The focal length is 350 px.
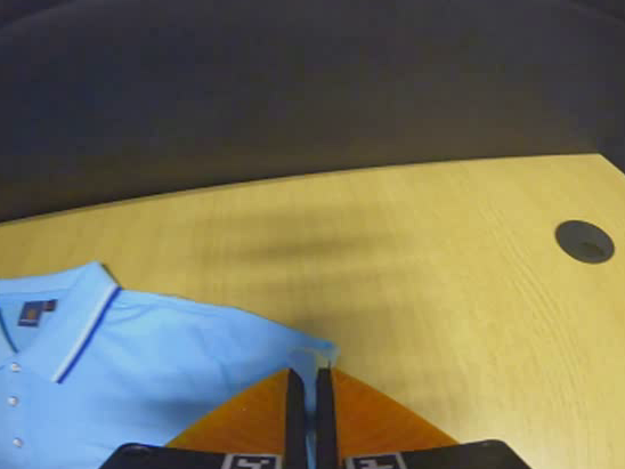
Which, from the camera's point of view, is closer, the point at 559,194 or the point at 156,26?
the point at 156,26

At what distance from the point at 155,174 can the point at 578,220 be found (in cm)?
39.1

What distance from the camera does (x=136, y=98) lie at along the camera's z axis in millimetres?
211

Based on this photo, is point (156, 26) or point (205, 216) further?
point (205, 216)

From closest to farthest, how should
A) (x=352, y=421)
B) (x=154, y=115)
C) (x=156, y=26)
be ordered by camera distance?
1. (x=352, y=421)
2. (x=156, y=26)
3. (x=154, y=115)

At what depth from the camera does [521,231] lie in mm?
237

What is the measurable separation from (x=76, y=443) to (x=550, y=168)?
49.1 cm

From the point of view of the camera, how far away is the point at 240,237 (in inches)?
10.24

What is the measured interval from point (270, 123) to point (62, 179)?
0.714 feet

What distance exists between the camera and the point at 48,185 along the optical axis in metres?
0.269

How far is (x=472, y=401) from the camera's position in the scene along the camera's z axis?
15.2 centimetres

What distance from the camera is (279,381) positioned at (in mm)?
127

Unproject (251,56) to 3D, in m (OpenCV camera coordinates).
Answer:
(-0.040, -0.136, 0.199)

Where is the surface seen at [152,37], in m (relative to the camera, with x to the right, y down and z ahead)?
(-0.102, -0.147, 0.166)

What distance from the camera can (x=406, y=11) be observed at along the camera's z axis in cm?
17.0

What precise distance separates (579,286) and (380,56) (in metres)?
0.239

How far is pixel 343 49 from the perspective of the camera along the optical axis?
0.659ft

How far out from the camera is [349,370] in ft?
0.581

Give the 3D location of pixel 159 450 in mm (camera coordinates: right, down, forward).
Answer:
(-40, 64, 65)

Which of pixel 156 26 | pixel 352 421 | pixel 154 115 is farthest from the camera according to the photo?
pixel 154 115

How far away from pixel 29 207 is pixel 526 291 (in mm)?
489

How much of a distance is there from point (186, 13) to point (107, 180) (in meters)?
0.200
